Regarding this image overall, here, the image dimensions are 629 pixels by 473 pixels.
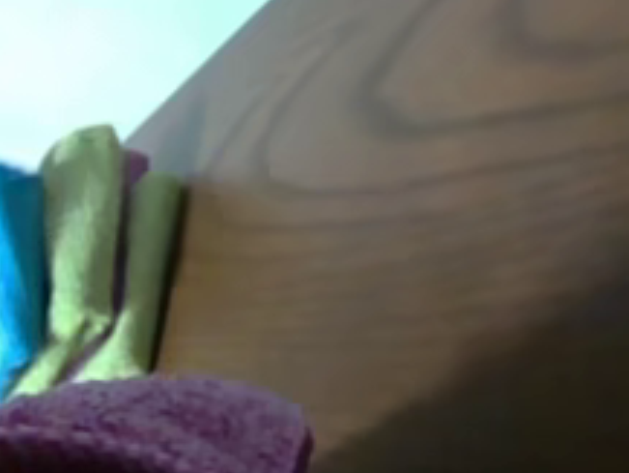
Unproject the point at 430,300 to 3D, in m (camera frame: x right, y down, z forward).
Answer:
(0.032, 0.017, 0.260)

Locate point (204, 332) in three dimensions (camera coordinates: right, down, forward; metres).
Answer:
(-0.050, 0.044, 0.453)

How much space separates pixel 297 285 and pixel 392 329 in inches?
3.36

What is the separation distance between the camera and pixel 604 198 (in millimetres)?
202

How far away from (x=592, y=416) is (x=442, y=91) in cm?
13.0

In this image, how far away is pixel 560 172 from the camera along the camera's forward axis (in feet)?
0.719

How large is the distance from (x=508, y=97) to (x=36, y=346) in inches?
14.23

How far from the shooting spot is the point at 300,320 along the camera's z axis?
34.4 cm

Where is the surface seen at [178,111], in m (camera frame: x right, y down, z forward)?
(-0.092, -0.087, 0.653)

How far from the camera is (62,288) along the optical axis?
527 millimetres

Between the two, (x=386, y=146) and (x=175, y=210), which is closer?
(x=386, y=146)

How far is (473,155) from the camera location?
0.853 ft

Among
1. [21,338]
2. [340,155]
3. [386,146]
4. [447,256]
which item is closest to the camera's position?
[447,256]

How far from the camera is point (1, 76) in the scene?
2.898 feet

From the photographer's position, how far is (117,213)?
0.547 m

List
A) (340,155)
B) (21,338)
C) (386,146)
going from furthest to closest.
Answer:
(21,338) → (340,155) → (386,146)

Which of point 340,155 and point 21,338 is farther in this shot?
point 21,338

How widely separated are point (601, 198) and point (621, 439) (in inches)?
2.09

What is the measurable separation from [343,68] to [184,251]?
0.631 ft

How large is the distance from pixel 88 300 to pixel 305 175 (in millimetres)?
190

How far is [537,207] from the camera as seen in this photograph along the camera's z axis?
0.225 m

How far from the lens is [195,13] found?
61.4 centimetres
